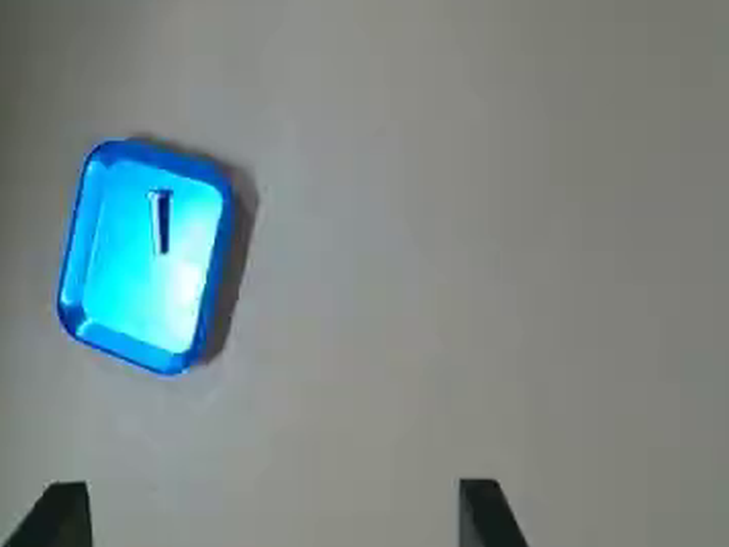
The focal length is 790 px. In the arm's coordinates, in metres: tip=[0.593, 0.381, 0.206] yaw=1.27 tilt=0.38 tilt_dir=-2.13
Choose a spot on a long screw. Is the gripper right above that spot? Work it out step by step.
Long screw: pixel (160, 223)
Spot straight below the gripper: (474, 335)
Error right in the picture ~ -0.156 m
Error up in the picture ~ 0.050 m
Picture right, in the arm's axes = (cos(yaw), sin(yaw)) = (cos(1.27), sin(1.27)) = (0.296, 0.955)
Picture up, in the arm's axes = (-sin(yaw), cos(yaw)) = (-0.955, 0.296)
Move = error right * picture right + error up * picture up = -0.156 * (0.296, 0.955) + 0.050 * (-0.955, 0.296) = (-0.094, -0.134) m
Goal = tip + move = (0.593, 0.381) + (-0.094, -0.134) = (0.499, 0.247) m
Distance to move = sqrt((-0.094)**2 + (-0.134)**2) = 0.164 m
Lined up (within 0.02 m)? 0.164 >= 0.02, so no
